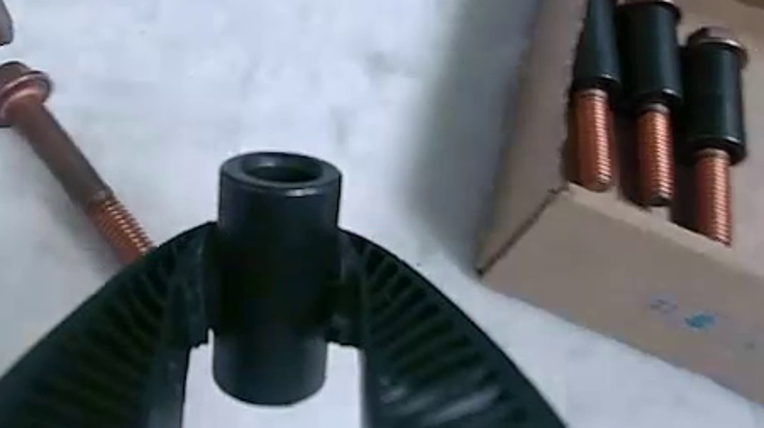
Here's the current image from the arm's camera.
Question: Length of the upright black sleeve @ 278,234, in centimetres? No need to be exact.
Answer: approximately 4 cm

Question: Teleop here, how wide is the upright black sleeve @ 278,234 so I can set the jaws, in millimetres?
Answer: approximately 24 mm

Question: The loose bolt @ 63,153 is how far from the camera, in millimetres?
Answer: approximately 199 mm

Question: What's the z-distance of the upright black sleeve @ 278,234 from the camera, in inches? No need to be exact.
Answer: approximately 5 in

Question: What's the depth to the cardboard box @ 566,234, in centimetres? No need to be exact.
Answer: approximately 17 cm

